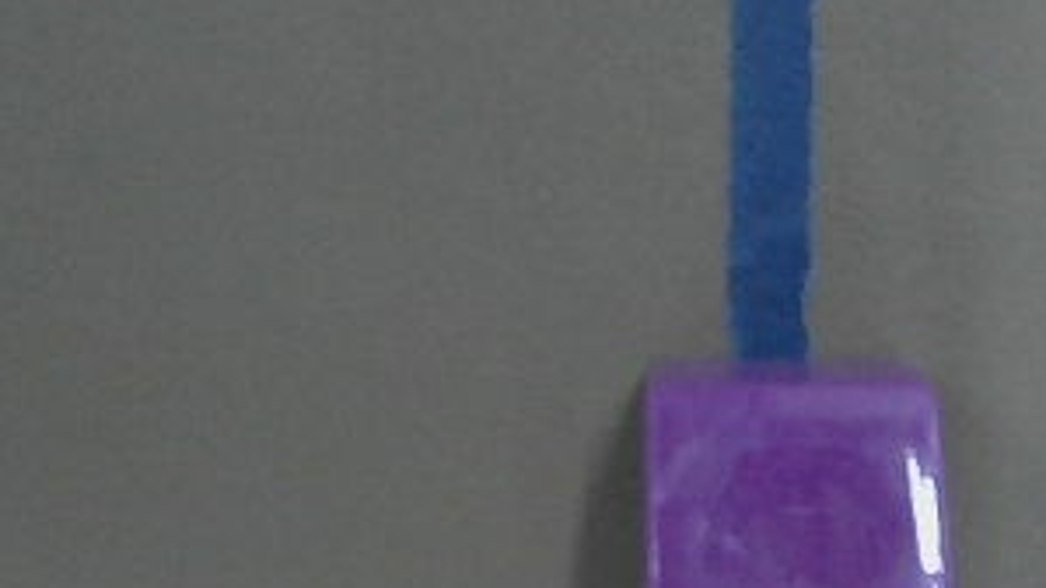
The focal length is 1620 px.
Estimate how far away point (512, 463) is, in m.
0.193
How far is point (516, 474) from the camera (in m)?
0.194
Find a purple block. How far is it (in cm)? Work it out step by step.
Pixel: (792, 474)
Endpoints: (648, 504), (942, 504)
Apparent span = 942 - 648 = 294 px
Physical span ≈ 3.1 cm
Distance = focal length × physical span / apparent span = 1620 × 3.1 / 294 = 17.1 cm
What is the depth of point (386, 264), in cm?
19.3
